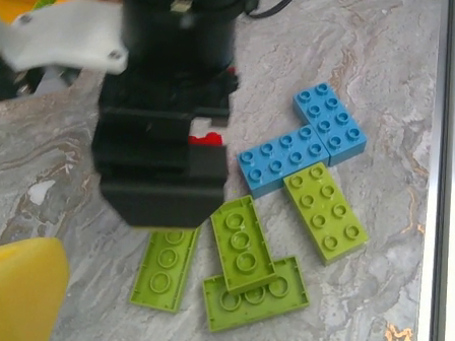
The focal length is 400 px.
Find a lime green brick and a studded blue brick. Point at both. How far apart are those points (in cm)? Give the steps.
Lime green brick: pixel (337, 232), depth: about 26.2 cm
Studded blue brick: pixel (265, 164), depth: about 29.4 cm
Offset in the image plane: about 6.2 cm
Depth offset = 29.4 - 26.2 = 3.2 cm
Total distance = sqrt(offset in the image plane^2 + depth offset^2) = sqrt(6.2^2 + 3.2^2) = 7.0 cm
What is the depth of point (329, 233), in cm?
26.2
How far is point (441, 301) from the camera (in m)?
0.254
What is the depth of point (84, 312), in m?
0.264
